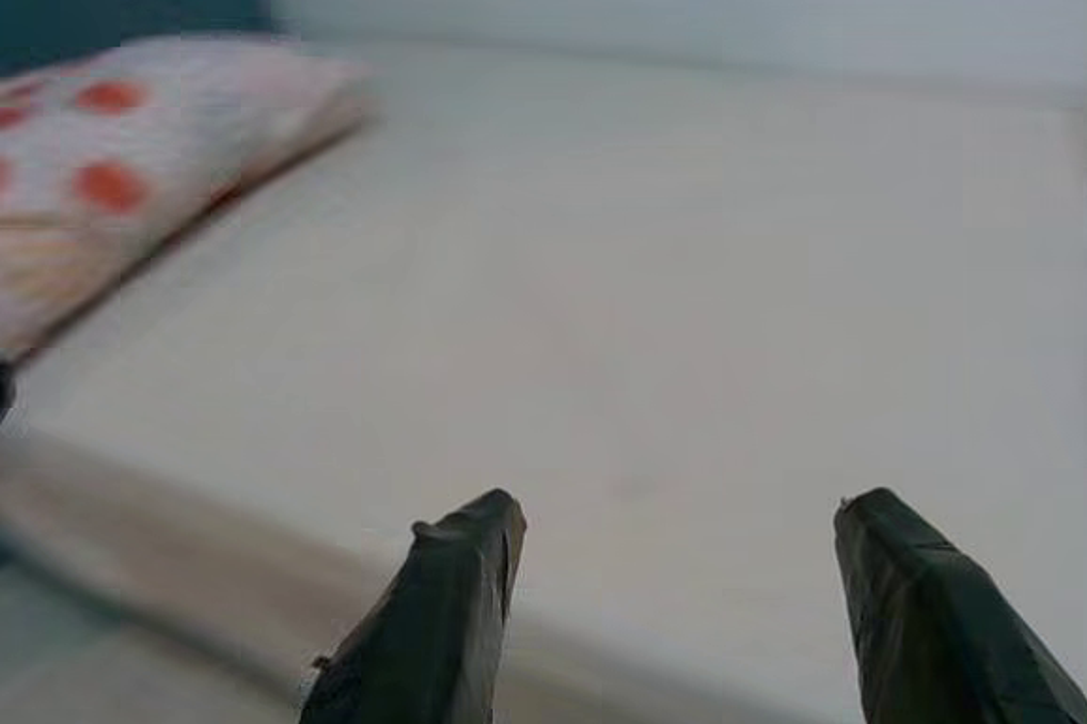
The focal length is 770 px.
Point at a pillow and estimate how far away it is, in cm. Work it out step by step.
Location: (181, 136)
Edges: (77, 63), (186, 220)
Size in the image = sqrt((186 - 77)**2 + (220 - 63)**2) = 191 px
Real size ~ 20.9 cm
Depth = focal length * real size / size in the image = 770 * 20.9 / 191 = 84.3 cm
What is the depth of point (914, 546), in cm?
8.4
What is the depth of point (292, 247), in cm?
79.4
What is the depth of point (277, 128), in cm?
86.8
